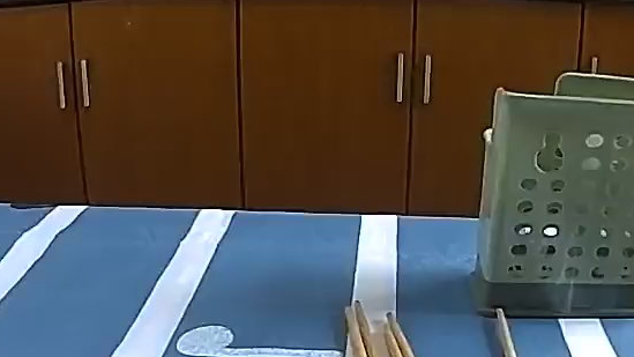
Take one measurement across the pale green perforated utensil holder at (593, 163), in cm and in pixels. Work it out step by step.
Physical size ≈ 15.3 cm
Edges: (579, 315), (604, 76)
Size in pixels = √((604 − 579)² + (315 − 76)²) = 240 px
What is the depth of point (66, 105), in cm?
149.0
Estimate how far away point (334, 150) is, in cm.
156.0
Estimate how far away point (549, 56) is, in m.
1.489
